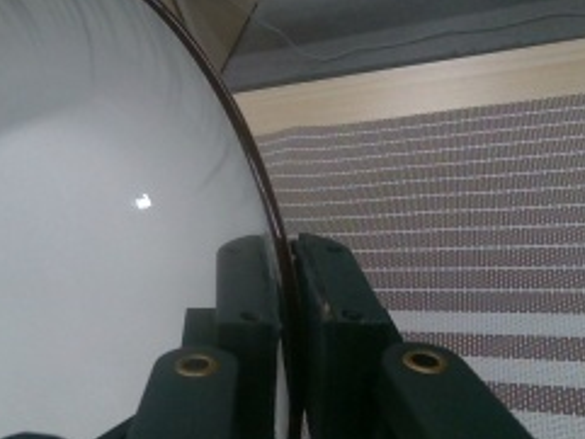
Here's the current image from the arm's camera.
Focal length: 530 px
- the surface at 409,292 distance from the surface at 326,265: 19 cm
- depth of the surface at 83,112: 15 cm
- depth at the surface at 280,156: 37 cm
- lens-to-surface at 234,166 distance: 12 cm
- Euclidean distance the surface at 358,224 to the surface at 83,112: 19 cm
